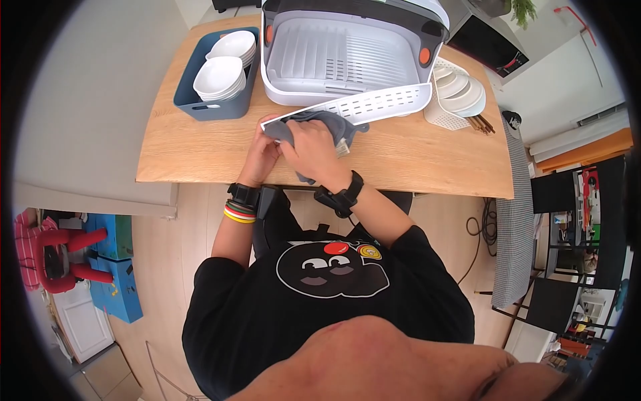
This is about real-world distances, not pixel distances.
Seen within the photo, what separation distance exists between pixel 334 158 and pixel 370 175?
4.76 inches

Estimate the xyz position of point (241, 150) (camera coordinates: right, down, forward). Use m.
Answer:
(-0.188, -0.107, 0.410)

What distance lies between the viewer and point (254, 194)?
0.381 meters

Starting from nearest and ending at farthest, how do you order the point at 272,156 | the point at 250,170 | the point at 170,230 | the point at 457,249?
the point at 250,170 < the point at 272,156 < the point at 170,230 < the point at 457,249

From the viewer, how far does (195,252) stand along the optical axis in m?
1.140

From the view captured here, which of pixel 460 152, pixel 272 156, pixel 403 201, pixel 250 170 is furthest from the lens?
pixel 403 201

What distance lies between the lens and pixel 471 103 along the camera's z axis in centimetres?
36.4

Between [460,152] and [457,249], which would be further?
[457,249]

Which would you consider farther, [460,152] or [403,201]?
[403,201]

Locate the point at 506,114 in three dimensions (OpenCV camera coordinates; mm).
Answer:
(1424, -684, 1046)

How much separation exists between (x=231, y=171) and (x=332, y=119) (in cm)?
23.9

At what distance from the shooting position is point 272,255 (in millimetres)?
319

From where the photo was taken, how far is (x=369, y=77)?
43.5 cm

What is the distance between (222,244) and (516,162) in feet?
5.530

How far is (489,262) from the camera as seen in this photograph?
1.394m

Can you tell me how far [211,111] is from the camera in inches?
13.73

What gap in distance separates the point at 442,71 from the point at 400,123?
202 millimetres

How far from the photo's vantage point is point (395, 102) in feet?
1.268

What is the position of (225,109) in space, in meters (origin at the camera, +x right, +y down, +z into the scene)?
(-0.210, -0.186, 0.355)

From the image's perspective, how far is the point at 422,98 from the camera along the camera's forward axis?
38.4 centimetres

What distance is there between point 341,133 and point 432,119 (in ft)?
0.935

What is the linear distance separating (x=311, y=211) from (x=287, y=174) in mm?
794

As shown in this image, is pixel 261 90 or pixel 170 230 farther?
pixel 170 230
